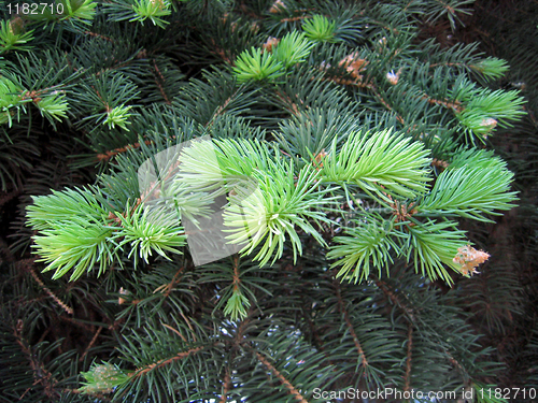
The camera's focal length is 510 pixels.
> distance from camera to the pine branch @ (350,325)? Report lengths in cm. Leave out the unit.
37.4
